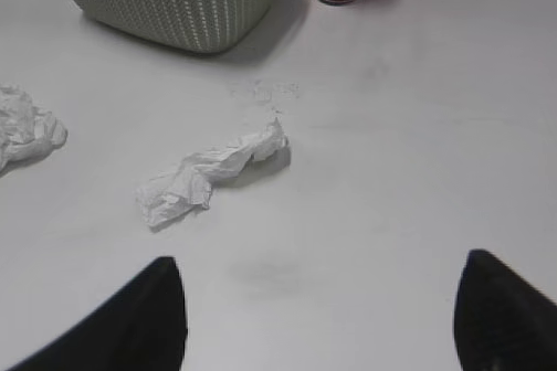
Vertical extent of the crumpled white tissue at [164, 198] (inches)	1.1
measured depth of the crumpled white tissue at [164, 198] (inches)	15.4
